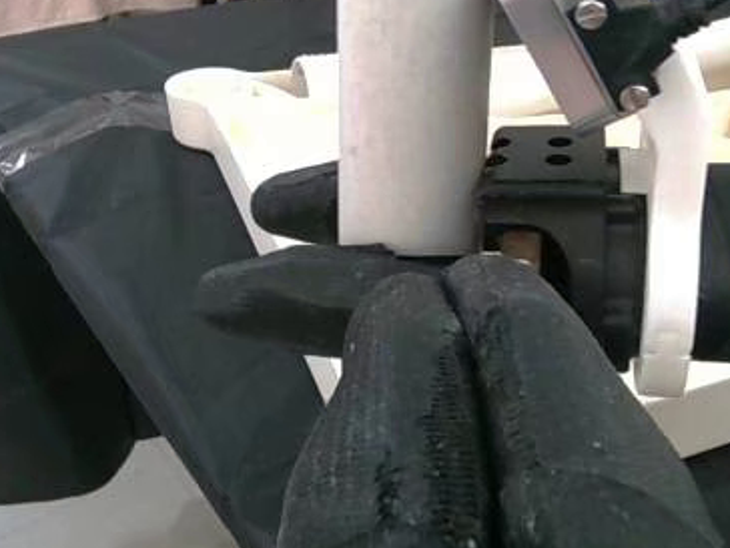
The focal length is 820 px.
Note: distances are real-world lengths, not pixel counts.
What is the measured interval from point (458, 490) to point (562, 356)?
0.054ft

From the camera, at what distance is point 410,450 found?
0.064 metres

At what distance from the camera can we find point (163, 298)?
350mm

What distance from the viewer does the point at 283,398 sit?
30.1cm

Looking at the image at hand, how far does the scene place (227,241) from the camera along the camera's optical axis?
38.7cm

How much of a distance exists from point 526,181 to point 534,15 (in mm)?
42

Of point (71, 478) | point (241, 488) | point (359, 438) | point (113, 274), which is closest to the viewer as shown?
point (359, 438)

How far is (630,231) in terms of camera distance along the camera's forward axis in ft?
0.585

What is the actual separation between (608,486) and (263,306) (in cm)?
12.8

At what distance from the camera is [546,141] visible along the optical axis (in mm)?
202

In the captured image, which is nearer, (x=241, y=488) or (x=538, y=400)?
(x=538, y=400)

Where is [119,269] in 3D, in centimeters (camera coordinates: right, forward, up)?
(-11.0, 37.1, 0.1)

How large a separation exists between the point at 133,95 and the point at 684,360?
0.415m

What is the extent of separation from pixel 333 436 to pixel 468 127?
0.130 meters

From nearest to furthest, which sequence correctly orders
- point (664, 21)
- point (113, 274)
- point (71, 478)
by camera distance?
1. point (664, 21)
2. point (113, 274)
3. point (71, 478)

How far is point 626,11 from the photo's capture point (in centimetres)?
14.9

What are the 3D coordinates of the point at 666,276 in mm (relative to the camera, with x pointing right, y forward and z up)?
(66, 172, -1)

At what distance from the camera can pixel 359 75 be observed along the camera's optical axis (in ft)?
0.593

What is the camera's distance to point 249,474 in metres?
0.271

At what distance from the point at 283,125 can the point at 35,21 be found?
86.9cm

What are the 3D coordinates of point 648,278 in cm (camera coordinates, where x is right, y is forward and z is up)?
(6.3, 17.4, -0.1)

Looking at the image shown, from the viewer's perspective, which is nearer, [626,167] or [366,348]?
[366,348]

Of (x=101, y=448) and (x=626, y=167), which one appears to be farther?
(x=101, y=448)
